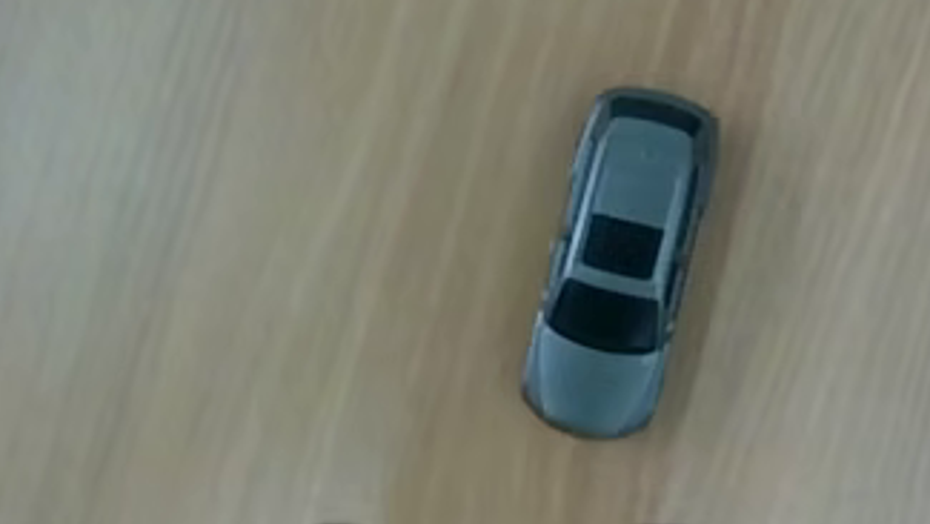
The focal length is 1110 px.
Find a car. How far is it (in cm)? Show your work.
Position in the image: (622, 262)
Endpoints: (578, 432), (662, 93)
Apparent size = √((662 - 578)² + (432 - 93)²) = 349 px
Physical size ≈ 6.7 cm
Distance from the camera = focal length · physical size / apparent size = 1110 · 6.7 / 349 = 21.3 cm
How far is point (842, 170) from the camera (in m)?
0.23
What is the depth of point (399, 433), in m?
0.22
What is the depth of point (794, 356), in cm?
22.9
